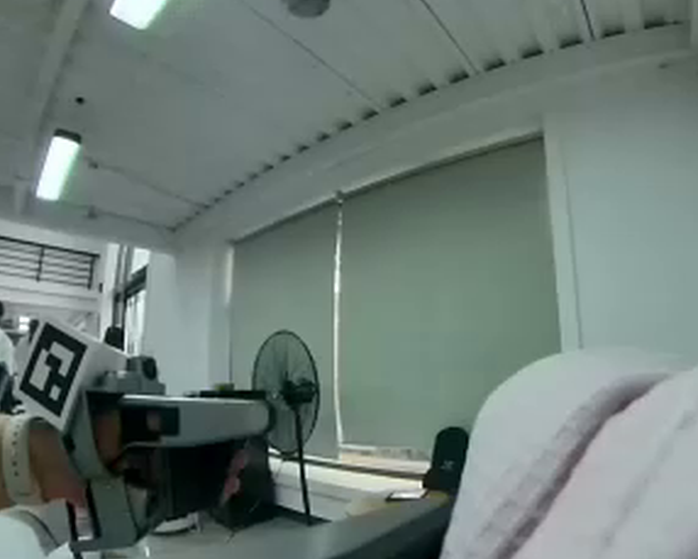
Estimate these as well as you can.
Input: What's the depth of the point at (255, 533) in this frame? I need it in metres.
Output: 2.52
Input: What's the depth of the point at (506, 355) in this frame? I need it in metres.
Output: 1.85
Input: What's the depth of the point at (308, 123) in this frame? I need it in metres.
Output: 2.72
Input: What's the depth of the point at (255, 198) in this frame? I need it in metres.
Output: 3.46
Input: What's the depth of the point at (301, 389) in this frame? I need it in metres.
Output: 2.35
